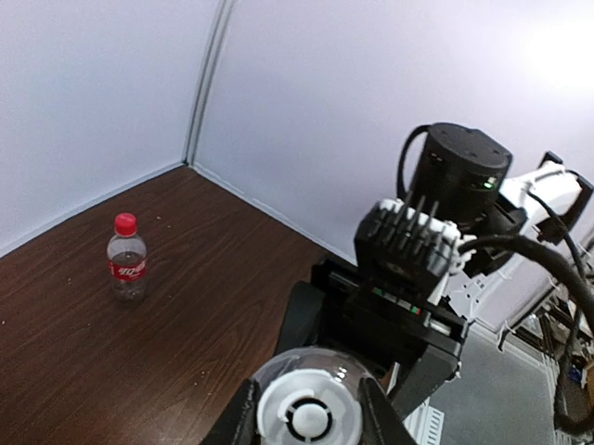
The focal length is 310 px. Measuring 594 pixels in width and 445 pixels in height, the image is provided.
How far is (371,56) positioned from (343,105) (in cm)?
12.7

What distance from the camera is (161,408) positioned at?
1.137 feet

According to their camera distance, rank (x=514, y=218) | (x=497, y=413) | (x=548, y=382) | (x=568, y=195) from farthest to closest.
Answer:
1. (x=548, y=382)
2. (x=497, y=413)
3. (x=568, y=195)
4. (x=514, y=218)

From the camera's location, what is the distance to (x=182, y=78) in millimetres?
671

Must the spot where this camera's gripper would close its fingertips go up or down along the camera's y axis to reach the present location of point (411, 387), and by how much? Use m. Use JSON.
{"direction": "down", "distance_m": 0.022}

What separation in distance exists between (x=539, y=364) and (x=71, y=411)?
3.466 feet

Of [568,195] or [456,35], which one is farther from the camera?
[456,35]

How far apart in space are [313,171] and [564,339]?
1300mm

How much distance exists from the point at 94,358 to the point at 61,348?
0.183ft

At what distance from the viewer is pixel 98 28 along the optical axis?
1.279ft

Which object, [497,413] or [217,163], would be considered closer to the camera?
[497,413]

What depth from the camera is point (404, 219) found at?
4.18 inches

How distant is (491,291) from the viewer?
0.437m

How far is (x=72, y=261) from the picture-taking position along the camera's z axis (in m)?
0.457

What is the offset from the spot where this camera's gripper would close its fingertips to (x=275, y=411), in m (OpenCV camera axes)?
(-0.010, -0.003, -0.016)

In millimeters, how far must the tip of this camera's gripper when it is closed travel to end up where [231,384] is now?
382

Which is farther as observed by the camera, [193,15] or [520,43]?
[193,15]

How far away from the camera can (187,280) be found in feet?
1.750

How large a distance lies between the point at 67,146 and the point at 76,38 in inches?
8.17

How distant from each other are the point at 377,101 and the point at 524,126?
31.8 cm

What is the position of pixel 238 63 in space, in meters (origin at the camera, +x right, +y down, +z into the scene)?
(-0.168, -0.423, 0.694)

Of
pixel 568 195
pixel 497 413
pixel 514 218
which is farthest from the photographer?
pixel 497 413

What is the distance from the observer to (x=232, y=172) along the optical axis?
0.845 meters

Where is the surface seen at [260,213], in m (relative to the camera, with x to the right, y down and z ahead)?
(-0.111, -0.046, 0.766)

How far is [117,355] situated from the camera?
376 millimetres

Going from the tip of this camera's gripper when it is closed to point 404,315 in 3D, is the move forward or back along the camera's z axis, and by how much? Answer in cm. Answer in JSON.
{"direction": "forward", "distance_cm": 6.2}

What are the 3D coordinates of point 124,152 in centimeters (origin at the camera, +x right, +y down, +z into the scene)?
(-42.0, -18.5, 62.9)
